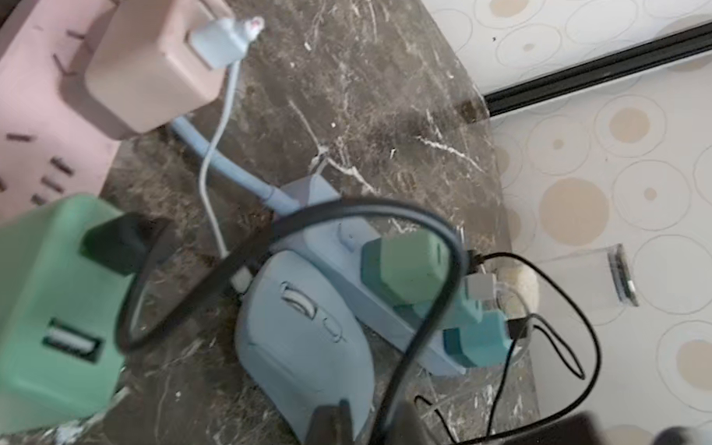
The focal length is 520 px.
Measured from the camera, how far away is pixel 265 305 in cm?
24.7

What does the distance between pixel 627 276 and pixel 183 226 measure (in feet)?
1.75

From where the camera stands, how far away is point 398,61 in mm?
532

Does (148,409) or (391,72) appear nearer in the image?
(148,409)

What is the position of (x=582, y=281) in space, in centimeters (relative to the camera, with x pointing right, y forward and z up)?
(27.0, 64.0, -6.2)

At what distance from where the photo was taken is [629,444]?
0.73 meters

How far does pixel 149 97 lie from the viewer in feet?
0.53

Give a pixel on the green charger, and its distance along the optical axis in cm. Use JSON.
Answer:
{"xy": [15, 317], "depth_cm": 10.3}

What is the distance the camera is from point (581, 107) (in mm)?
872

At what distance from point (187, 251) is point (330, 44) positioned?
0.23 m

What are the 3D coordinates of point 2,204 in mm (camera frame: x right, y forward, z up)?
(-98, 146, 6)

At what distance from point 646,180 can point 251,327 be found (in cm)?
74.8

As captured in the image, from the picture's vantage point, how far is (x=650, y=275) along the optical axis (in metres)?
0.77

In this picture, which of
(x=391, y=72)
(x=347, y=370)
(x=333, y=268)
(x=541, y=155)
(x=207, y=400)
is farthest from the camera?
(x=541, y=155)

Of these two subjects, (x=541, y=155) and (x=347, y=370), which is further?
(x=541, y=155)

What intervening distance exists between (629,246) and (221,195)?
0.71 m

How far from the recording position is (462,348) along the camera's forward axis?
40.2 cm

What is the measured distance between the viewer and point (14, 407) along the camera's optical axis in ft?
0.35

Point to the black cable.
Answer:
(206, 289)
